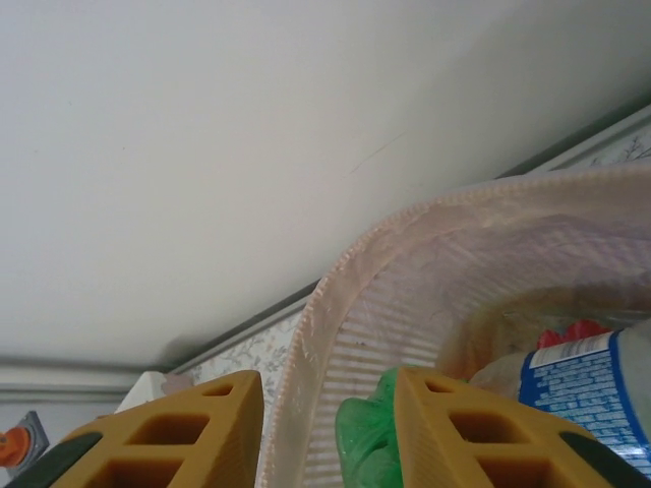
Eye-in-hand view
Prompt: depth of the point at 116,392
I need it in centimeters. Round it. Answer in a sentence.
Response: The camera is separated from the point at 116,392 by 92 centimeters.

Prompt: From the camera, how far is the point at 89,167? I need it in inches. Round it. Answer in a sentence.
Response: The depth of the point at 89,167 is 15 inches.

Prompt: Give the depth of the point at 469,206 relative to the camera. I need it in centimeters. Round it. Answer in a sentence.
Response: Along the camera's viewing axis, the point at 469,206 is 14 centimeters out.

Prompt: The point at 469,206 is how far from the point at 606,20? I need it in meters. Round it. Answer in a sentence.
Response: The segment joining the point at 606,20 and the point at 469,206 has a length of 0.31 meters.

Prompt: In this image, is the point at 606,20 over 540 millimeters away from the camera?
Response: No.

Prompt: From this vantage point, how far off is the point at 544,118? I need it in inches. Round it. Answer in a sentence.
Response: Looking through the camera, the point at 544,118 is about 16 inches away.

